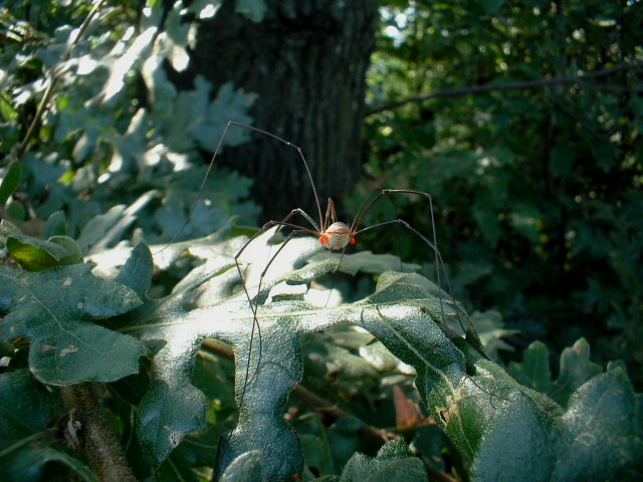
I'd like the distance from the camera to the green leaf at (111,225). Use centimeters. Digits only. 23.9
I'd like the distance from the camera to the point at (56,189). Use centimeters. Digits only. 26.6
I'd like the distance from the camera to the point at (185,360). Use centimeters. Digits only. 18.8
I'd like the distance from the camera to the point at (271,267). Use centimeters. Digits only. 21.1
I'd like the distance from the camera to the point at (253,369). Use centimeters. Digits only. 18.4
So how far is the point at (271,267) from the point at (253,369) in centimeters? Digits only. 3.3
